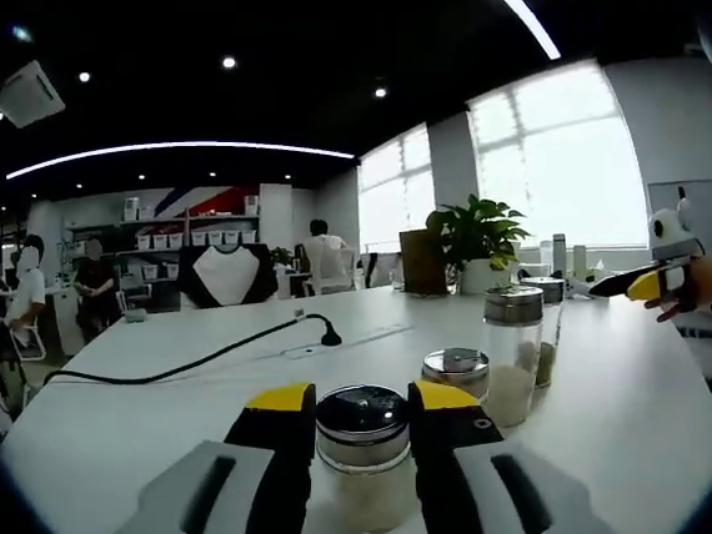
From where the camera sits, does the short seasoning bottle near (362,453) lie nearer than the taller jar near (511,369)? Yes
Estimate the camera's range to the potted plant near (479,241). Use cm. Roughly 85.4 cm from the viewpoint.
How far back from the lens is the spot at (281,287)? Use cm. 279.4 cm from the camera.
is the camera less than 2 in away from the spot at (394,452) No
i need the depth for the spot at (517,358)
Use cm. Somewhere near 17.0 cm.
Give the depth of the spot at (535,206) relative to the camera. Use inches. Maybe 78.7 in.
